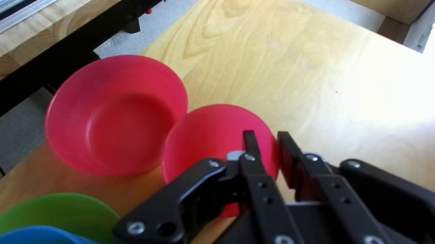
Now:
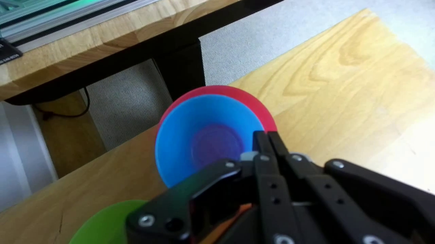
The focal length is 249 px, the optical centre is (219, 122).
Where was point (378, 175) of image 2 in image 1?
on the gripper
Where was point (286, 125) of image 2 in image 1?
[196, 82]
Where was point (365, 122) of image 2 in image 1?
[265, 57]
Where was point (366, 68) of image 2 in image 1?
[250, 15]
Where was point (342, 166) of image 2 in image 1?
on the gripper
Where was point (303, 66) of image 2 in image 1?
[194, 28]
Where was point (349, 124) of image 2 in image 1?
[252, 63]
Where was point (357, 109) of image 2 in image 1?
[254, 49]
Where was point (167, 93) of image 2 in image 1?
hidden
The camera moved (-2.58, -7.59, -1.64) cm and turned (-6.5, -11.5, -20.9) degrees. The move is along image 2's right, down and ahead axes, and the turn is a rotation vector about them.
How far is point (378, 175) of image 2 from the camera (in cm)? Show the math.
Match in image 1: it moves with the camera, so can't triangulate
Estimated depth ≈ 11.2 cm
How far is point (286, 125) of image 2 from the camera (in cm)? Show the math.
Match in image 1: (196, 82)
Lens distortion: small
With the camera's turn undone = (196, 82) rotated by (6.5, 11.5, 20.9) degrees = (267, 56)
Shift in y = 56 - 125 = -69 px
Pixels from centre = 56 - 122 = -66 px
Depth = (focal length * move down - pixels from centre * move ahead) / shift = (249 * (-7.59) - (-66) * (-1.64)) / (-69) = (-1889.91 - 108.24) / (-69) = -1998.15 / (-69) = 29.0 cm
